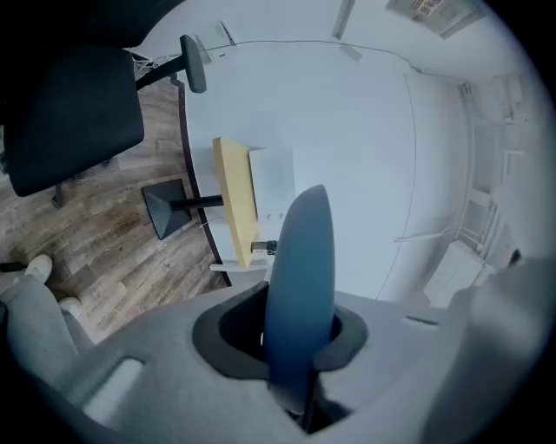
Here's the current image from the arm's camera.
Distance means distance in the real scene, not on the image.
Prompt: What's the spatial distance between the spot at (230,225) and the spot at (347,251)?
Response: About 1146 mm.

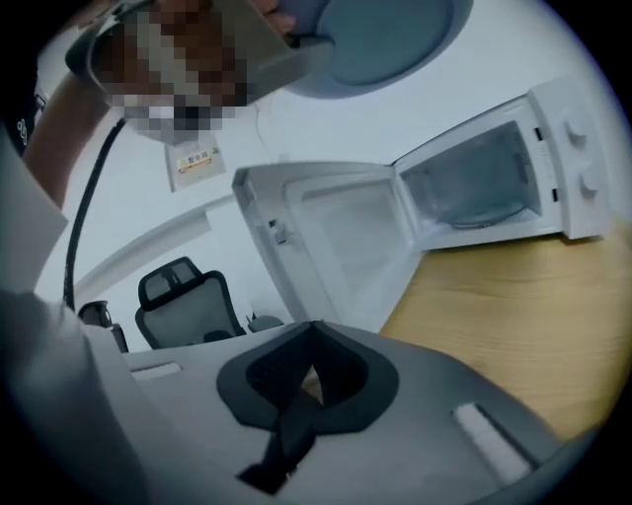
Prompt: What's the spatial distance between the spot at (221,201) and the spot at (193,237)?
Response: About 384 mm.

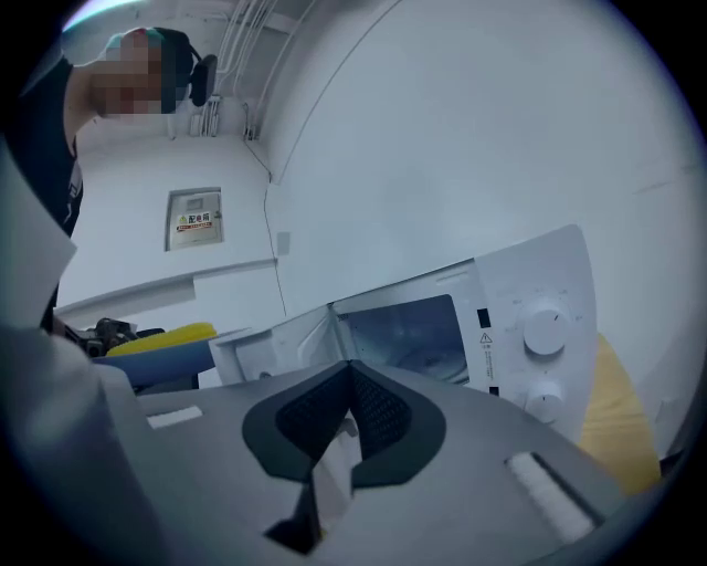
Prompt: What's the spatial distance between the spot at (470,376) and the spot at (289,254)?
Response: About 1367 mm.

